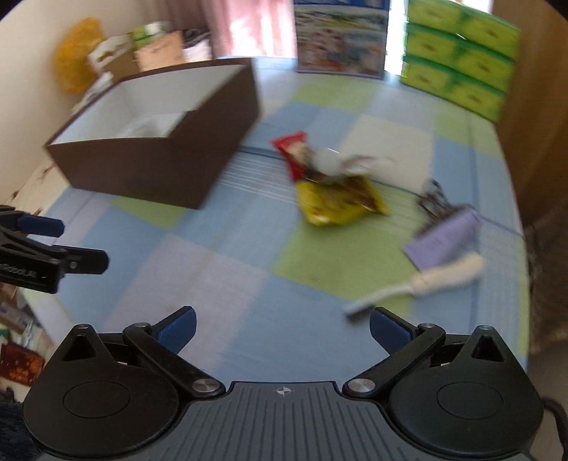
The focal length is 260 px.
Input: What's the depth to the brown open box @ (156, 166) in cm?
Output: 27.3
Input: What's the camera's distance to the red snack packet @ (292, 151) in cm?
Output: 33.5
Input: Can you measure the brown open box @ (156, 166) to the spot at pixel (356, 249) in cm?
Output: 24.7
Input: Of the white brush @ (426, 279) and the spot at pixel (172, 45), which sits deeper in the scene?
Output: spot at pixel (172, 45)
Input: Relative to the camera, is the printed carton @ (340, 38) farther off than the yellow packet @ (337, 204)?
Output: Yes.
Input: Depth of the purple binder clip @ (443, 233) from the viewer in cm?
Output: 25.8
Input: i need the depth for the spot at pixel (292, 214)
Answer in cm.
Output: 31.2
